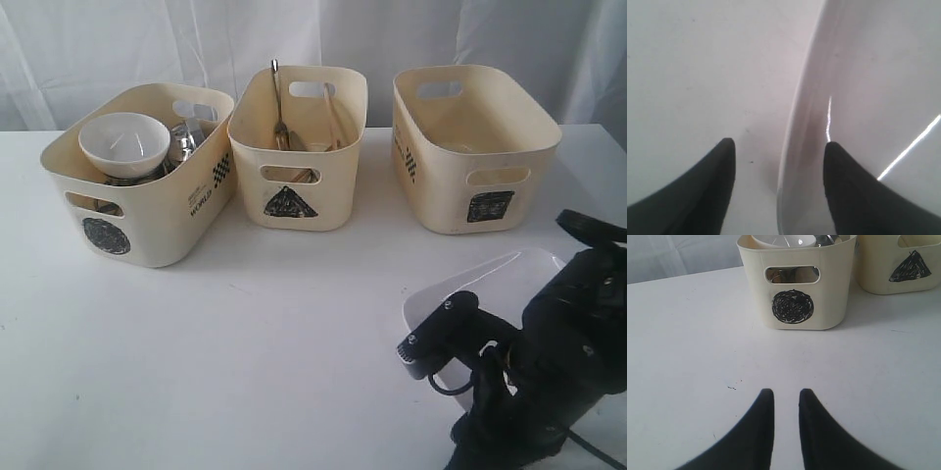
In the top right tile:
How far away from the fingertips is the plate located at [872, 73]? 7.8 centimetres in a straight line.
